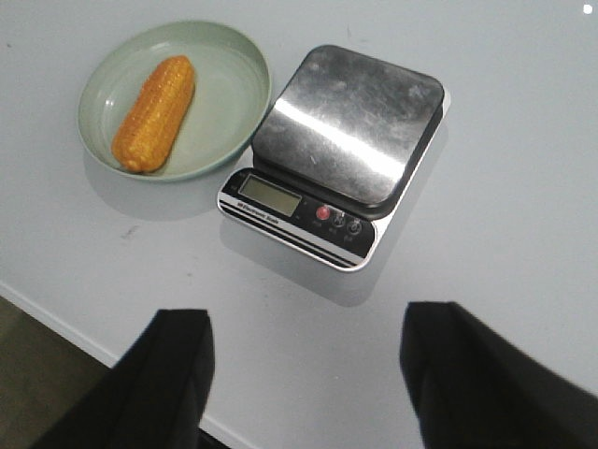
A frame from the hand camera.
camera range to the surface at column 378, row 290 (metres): 0.375
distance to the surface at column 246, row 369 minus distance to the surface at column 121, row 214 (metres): -0.077
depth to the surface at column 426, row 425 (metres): 0.093
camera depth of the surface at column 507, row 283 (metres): 0.367
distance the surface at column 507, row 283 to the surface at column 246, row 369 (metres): 0.217
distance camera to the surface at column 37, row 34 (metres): 0.567
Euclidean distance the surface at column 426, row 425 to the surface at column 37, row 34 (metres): 0.640
